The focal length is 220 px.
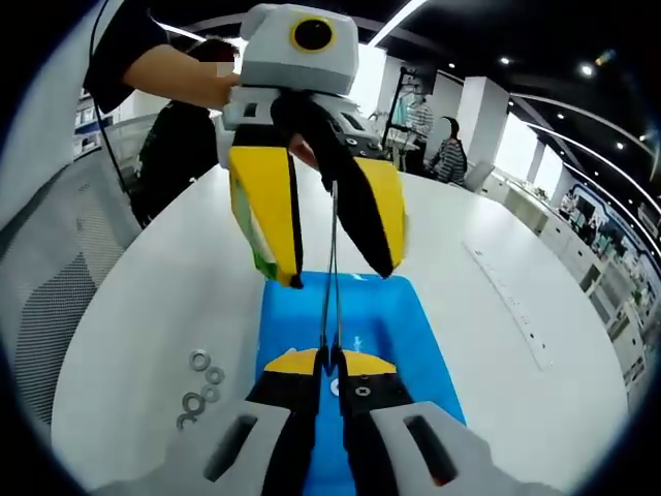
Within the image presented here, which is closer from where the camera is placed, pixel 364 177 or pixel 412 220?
pixel 364 177

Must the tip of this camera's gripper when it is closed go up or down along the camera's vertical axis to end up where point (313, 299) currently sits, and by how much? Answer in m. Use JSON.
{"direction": "up", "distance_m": 0.023}

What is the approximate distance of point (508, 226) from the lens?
57.5 cm

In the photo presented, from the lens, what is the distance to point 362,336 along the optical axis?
189 millimetres

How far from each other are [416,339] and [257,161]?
0.161 meters

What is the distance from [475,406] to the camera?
0.437 ft

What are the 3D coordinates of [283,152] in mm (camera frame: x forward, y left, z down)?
(76, 19, -39)

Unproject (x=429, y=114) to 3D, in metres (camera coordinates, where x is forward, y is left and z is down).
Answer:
(1.674, -0.951, -1.362)

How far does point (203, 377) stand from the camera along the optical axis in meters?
0.129

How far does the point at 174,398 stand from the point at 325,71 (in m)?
0.254

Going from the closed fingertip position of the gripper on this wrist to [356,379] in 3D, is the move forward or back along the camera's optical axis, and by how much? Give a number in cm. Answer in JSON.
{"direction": "back", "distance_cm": 4.8}

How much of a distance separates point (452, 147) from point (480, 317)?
1942 mm

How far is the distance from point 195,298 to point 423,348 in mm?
214

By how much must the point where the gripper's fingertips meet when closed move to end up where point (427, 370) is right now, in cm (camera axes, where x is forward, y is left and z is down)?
(0.7, -6.5, 2.4)

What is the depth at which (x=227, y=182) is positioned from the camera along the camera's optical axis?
0.420m

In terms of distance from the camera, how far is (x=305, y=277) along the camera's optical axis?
0.170m

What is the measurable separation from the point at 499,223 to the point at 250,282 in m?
0.740

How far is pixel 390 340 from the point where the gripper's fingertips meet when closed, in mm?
80

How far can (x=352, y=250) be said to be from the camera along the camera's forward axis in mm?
297

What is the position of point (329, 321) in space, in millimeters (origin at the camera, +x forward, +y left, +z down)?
(194, 2, 63)

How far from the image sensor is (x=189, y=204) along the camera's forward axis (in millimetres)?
328

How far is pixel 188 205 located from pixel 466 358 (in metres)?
0.470

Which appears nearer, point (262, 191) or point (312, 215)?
point (262, 191)

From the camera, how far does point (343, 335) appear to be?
187mm

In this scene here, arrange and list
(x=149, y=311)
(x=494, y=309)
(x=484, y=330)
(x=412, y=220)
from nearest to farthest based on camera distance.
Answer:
(x=149, y=311), (x=484, y=330), (x=494, y=309), (x=412, y=220)

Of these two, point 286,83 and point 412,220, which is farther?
point 412,220

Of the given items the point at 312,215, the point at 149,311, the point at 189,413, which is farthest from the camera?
the point at 312,215
